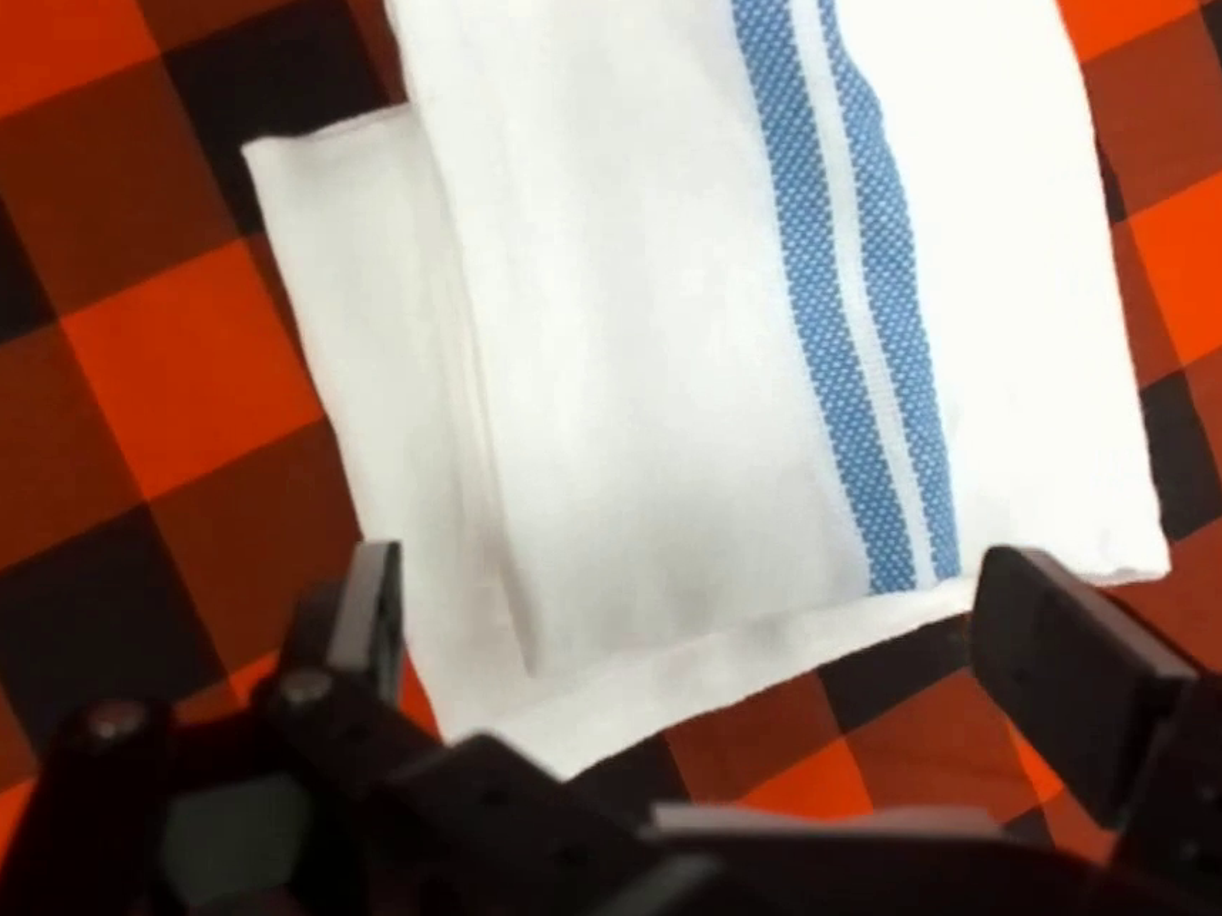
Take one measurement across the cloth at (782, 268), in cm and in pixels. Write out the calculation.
True size ~ 16.4 cm
Endpoints: (327, 408), (1099, 171)
Apparent size = sqrt((1099 - 327)**2 + (408 - 171)**2) = 808 px
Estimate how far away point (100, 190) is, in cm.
21.0
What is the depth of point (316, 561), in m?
0.22
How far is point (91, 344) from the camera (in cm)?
21.0
